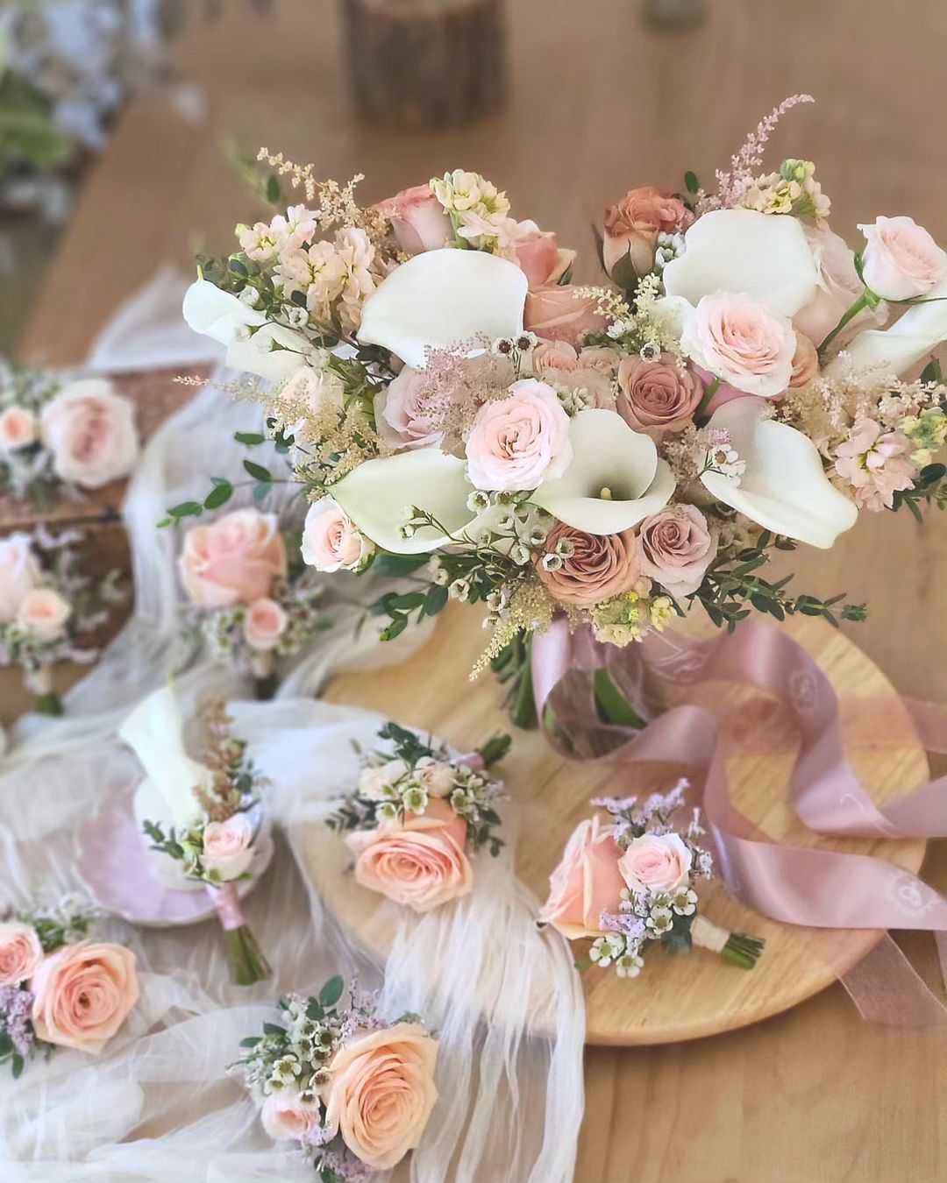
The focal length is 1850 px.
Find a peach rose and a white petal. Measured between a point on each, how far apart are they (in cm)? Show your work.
Peach rose: pixel (382, 1092), depth ≈ 82.2 cm
White petal: pixel (444, 303), depth ≈ 78.6 cm
Gap across the image ≈ 34.7 cm
Depth gap = 82.2 - 78.6 = 3.6 cm
Distance = √(gap across the image² + depth gap²) = √(34.7² + 3.6²) = 34.9 cm
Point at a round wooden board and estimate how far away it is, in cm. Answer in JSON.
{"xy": [566, 804], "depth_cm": 93.8}
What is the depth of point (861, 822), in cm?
88.9
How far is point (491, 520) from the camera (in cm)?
75.9
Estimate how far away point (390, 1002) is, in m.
0.875
